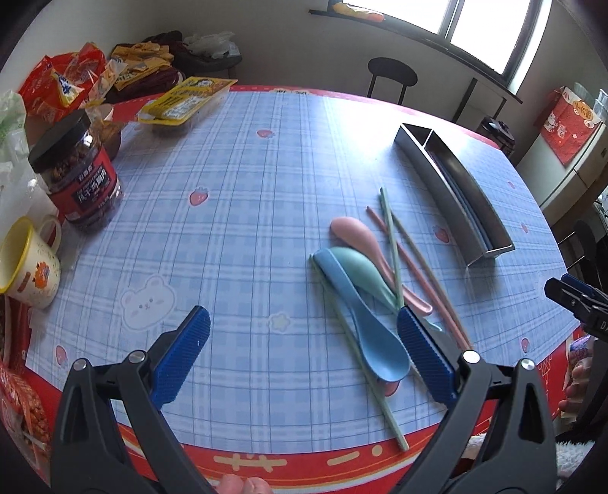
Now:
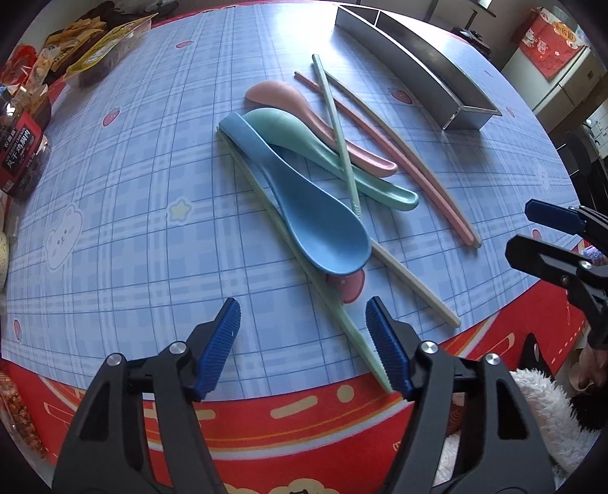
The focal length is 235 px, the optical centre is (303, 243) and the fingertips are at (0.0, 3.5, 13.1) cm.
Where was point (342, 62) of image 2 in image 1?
[400, 196]
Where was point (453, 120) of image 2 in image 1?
[477, 260]
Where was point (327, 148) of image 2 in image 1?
[389, 291]
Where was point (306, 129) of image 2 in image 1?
[379, 275]
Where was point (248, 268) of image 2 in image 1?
[330, 371]
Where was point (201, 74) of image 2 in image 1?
[289, 184]
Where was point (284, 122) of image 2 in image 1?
[366, 269]
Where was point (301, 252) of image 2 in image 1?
[365, 364]
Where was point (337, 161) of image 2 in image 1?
[395, 302]
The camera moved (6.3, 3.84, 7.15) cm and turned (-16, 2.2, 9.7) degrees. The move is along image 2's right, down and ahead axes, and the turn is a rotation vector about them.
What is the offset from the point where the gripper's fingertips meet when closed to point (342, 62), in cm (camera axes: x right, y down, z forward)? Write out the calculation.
Match in image 1: (400, 196)
Lens distortion: too large to triangulate
Depth: about 21.1 cm
Right of the camera: about 4.5 cm
Down from the camera: about -21.1 cm
From the fingertips = (right, down, depth) - fingertips = (4.5, -21.1, 21.1) - (0.0, 3.5, 13.1) = (4.5, -24.6, 8.0) cm
Between the fingers? no
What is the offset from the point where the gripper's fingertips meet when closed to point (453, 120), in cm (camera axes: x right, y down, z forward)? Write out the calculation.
Match in image 1: (477, 260)
Lens distortion: too large to triangulate
Depth: about 17.6 cm
Right of the camera: about 15.0 cm
Down from the camera: about -12.4 cm
From the fingertips = (right, down, depth) - fingertips = (15.0, -12.4, 17.6) - (0.0, 3.5, 13.1) = (15.0, -15.9, 4.5) cm
Between the fingers? no
